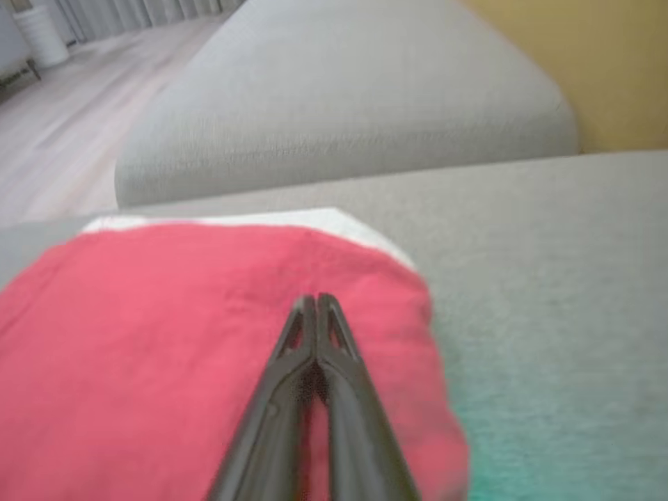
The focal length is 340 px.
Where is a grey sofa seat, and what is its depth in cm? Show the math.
Pixel: (334, 89)
Edges: (147, 108), (532, 63)
Span in the image = √((532 − 147)² + (108 − 63)²) = 388 px
Real span ≈ 48.3 cm
Depth = focal length × real span / span in the image = 340 × 48.3 / 388 = 42.3 cm
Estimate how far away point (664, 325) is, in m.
0.125
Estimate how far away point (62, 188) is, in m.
1.105
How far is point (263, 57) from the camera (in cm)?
47.3
